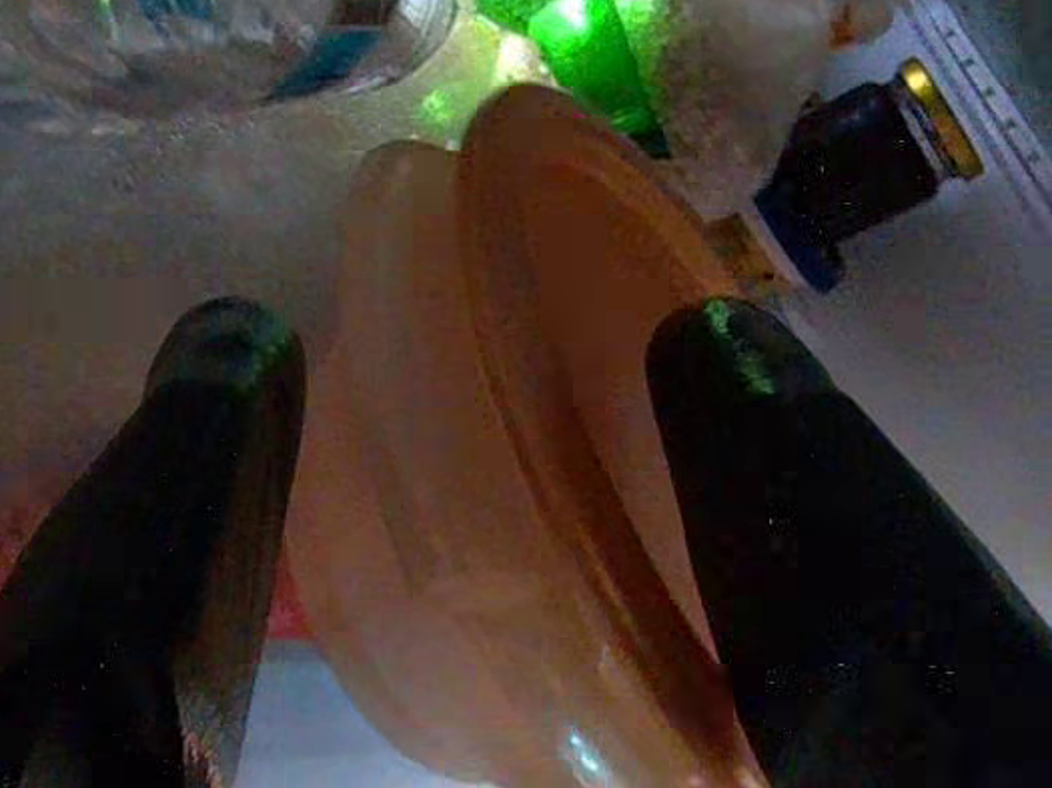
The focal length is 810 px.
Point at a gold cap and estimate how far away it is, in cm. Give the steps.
Location: (966, 165)
Endpoints: (907, 60), (973, 177)
Span in the image = √((973 - 907)² + (177 - 60)²) = 134 px
Real span ≈ 6.4 cm
Depth = focal length · real span / span in the image = 810 · 6.4 / 134 = 38.7 cm
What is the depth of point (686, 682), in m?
0.079
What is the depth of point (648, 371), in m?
0.108
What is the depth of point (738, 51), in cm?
32.5
